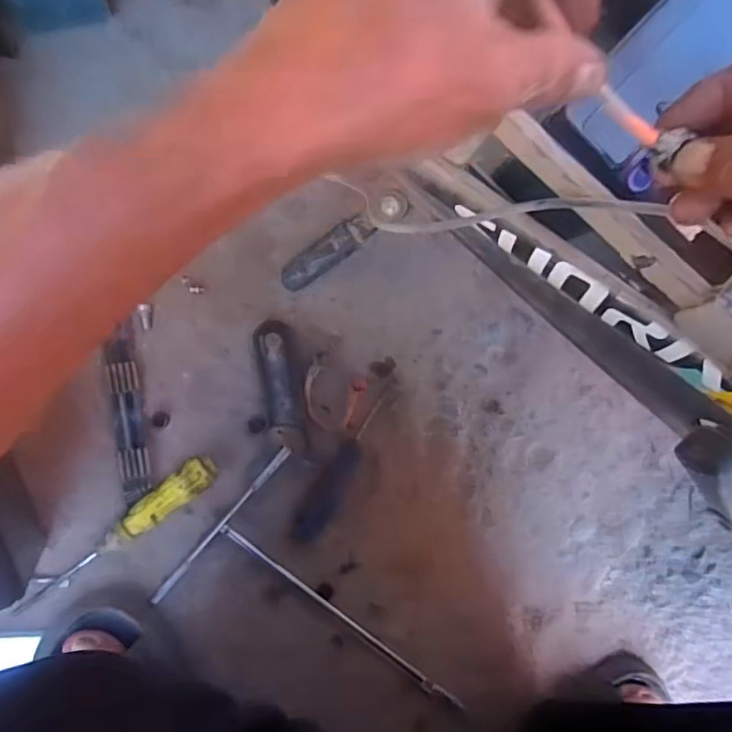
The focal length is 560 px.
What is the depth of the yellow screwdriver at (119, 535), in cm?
48.1
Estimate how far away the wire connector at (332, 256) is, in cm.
51.5
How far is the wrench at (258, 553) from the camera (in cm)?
50.3
